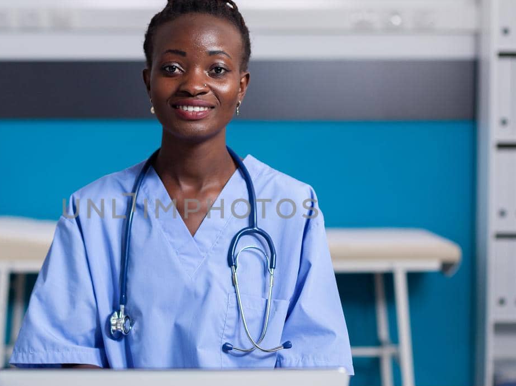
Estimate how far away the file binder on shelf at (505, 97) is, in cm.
330.5
